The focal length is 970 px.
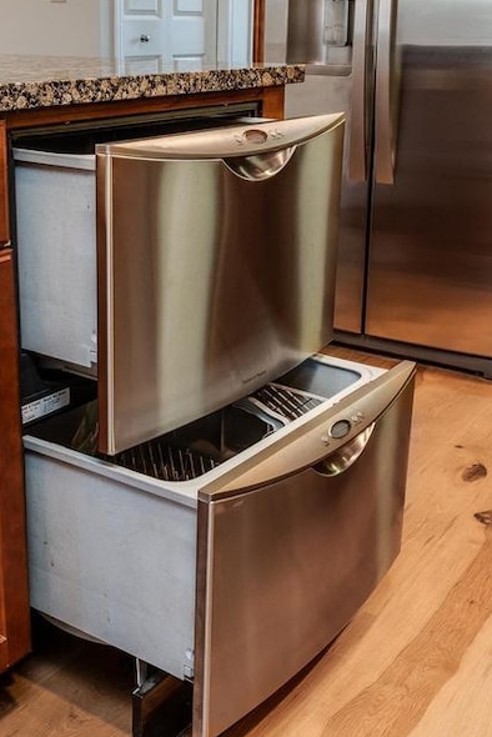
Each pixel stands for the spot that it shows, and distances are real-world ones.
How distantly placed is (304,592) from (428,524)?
2.30 feet

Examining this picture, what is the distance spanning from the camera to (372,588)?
5.17 feet

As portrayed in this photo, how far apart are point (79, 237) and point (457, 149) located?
65.6 inches

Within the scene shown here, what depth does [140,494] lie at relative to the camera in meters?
1.24

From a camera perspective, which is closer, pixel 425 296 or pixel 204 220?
pixel 204 220

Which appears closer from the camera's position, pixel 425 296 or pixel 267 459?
pixel 267 459

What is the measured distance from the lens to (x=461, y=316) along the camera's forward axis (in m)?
2.77

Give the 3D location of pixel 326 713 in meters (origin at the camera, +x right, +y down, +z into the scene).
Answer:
(0.11, 0.49, 1.45)

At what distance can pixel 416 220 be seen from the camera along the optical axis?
275 centimetres

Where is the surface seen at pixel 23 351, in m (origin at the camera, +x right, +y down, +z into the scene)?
(-0.31, -0.02, 1.35)

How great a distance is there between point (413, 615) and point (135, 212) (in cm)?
91

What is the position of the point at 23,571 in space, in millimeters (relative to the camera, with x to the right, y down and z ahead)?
(-310, 281, 1365)

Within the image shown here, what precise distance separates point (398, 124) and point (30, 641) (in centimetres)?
181

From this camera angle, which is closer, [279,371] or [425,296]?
[279,371]

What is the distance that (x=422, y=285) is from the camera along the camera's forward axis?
281 cm

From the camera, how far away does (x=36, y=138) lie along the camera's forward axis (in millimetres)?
1351

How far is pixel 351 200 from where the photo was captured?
2.85 m

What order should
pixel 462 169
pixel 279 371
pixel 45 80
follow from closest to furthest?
pixel 45 80
pixel 279 371
pixel 462 169

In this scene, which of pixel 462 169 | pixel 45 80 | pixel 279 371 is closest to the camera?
pixel 45 80

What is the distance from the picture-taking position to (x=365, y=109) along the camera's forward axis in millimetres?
2696

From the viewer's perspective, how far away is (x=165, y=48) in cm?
458

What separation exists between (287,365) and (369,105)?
135 cm

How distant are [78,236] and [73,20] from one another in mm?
2573
